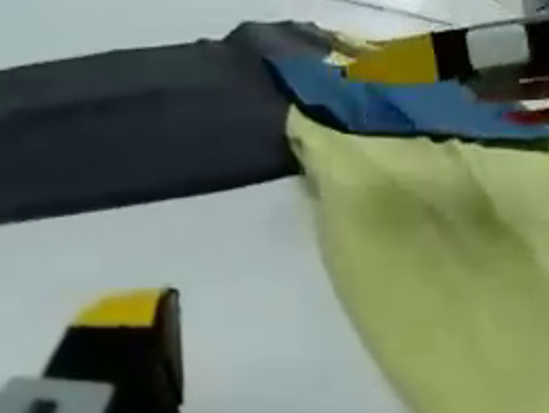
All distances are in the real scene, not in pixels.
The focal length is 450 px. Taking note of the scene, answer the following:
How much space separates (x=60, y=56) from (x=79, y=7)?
0.247 feet

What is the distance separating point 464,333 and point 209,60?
25.3 cm

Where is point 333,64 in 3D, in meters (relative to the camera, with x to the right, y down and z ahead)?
(0.049, -0.123, 0.376)

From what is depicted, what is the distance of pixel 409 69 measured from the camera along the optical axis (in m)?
0.263

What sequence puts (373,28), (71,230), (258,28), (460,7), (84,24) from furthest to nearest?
(460,7)
(373,28)
(258,28)
(84,24)
(71,230)

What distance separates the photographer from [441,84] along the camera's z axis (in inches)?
16.77

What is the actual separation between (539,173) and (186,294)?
0.331 m

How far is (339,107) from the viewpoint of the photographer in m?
0.321

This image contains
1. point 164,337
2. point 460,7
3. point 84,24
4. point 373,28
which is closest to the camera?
point 164,337

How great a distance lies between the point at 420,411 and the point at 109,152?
195 millimetres

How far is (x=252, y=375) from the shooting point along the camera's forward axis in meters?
0.174

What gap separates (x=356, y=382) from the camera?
18.3 cm

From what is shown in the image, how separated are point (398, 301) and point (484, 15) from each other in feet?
2.697

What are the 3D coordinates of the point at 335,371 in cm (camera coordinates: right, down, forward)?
(2.1, 7.2, 18.4)

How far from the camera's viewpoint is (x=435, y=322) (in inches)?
8.37

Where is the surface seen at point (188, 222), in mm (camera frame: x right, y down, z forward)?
(-43, 9, 220)

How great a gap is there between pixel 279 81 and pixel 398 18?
0.343 m

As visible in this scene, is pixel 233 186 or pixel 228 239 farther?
pixel 233 186

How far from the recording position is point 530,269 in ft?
0.846

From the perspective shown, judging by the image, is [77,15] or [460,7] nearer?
[77,15]

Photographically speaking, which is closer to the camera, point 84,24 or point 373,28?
point 84,24

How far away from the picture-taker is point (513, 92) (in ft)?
0.865

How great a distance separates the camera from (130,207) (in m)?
0.214
